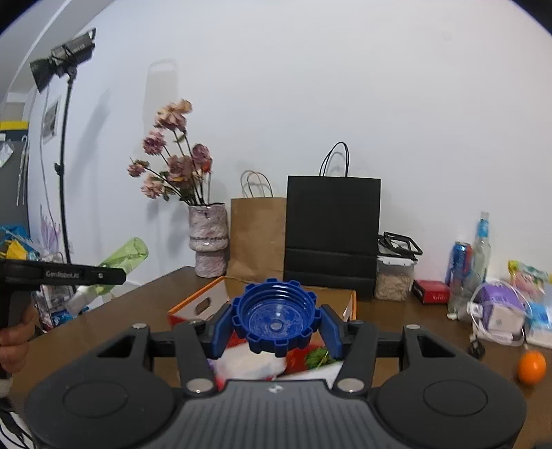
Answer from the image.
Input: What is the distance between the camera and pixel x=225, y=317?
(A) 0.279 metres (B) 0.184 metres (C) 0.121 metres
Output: (C)
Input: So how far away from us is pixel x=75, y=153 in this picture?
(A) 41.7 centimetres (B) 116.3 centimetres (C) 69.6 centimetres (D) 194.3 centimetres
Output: (B)
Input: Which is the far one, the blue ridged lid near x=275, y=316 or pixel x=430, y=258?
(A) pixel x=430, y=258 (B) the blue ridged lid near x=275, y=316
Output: (A)
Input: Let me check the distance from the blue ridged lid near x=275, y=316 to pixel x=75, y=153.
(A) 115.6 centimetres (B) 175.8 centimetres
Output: (B)
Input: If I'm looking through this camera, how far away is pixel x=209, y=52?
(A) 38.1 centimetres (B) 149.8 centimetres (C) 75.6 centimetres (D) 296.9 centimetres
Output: (C)
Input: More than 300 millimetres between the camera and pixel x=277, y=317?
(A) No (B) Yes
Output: (A)
